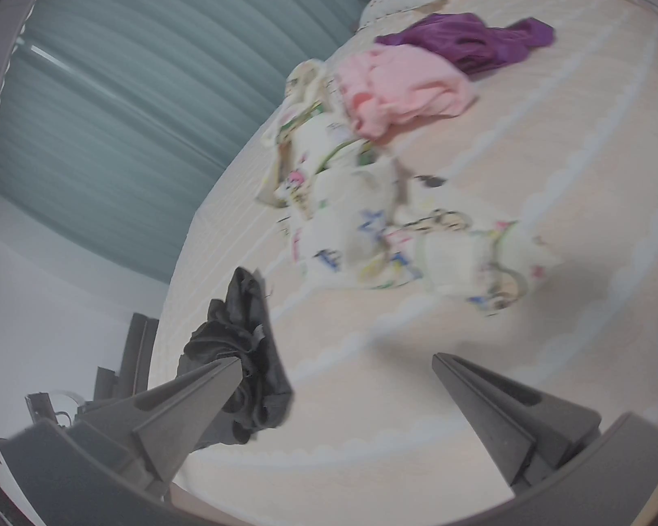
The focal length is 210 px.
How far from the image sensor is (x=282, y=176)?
0.21 m

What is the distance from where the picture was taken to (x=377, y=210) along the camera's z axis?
15.0 cm

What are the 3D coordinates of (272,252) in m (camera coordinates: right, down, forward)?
(-0.084, -0.015, 0.307)

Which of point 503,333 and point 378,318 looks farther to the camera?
point 378,318

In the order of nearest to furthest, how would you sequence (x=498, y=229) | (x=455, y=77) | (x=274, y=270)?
1. (x=498, y=229)
2. (x=455, y=77)
3. (x=274, y=270)

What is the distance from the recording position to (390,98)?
0.596 ft

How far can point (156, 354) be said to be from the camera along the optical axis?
0.66 metres

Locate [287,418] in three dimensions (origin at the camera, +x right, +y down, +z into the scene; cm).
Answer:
(-3.9, 14.7, 17.1)

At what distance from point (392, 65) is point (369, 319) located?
270mm

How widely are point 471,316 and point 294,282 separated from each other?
0.18 meters

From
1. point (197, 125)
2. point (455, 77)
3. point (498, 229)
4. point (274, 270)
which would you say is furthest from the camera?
point (197, 125)

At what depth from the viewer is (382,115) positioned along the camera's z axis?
0.19 metres

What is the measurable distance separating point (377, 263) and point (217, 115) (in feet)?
5.27

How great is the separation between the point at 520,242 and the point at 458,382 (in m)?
0.09

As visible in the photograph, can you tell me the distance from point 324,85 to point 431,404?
0.33 m

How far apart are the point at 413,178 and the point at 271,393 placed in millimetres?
245

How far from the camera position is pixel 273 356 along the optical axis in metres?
0.21

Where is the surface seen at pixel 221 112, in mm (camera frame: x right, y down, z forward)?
(-731, -1008, 1129)

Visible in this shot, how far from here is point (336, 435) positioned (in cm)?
13.6

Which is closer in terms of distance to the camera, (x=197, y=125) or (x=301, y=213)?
(x=301, y=213)

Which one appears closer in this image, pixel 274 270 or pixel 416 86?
pixel 416 86

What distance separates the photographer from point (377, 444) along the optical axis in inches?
4.51

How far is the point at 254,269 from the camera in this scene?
12.91 inches
